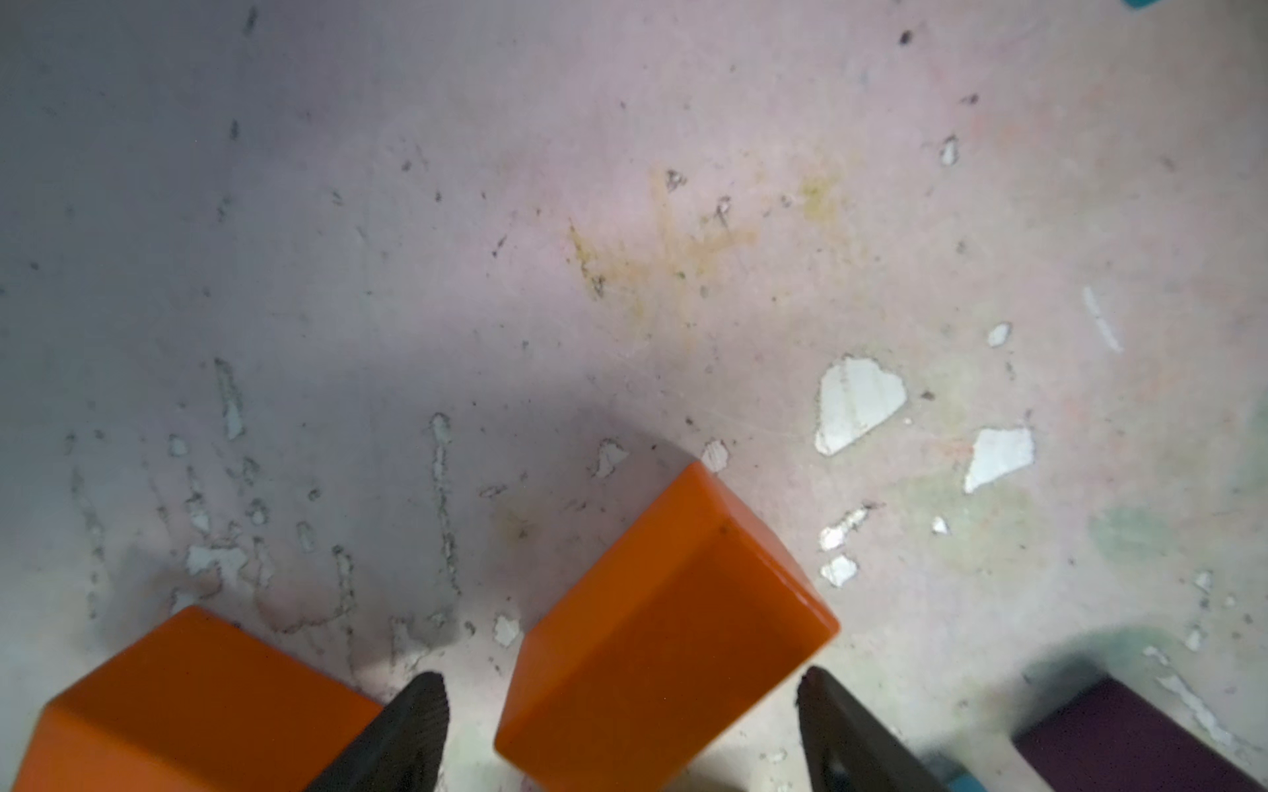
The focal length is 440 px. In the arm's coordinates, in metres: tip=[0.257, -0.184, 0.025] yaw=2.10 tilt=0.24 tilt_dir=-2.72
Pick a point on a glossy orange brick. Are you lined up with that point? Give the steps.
Glossy orange brick: pixel (660, 618)
Where the gripper would land: (623, 667)
Error right in the picture ≈ 0.006 m
Error up in the picture ≈ 0.023 m
Picture right, in the arm's axes = (cos(yaw), sin(yaw)) = (cos(2.10), sin(2.10)) = (-0.505, 0.863)
Picture up, in the arm's axes = (-sin(yaw), cos(yaw)) = (-0.863, -0.505)
Move = error right × picture right + error up × picture up = 0.006 × (-0.505, 0.863) + 0.023 × (-0.863, -0.505) = (-0.023, -0.006) m
Goal = tip + move = (0.257, -0.184) + (-0.023, -0.006) = (0.234, -0.190) m
Distance to move = √((-0.023)² + (-0.006)²) = 0.024 m
Lined up (within 0.02 m)? 0.024 ≥ 0.02, so no
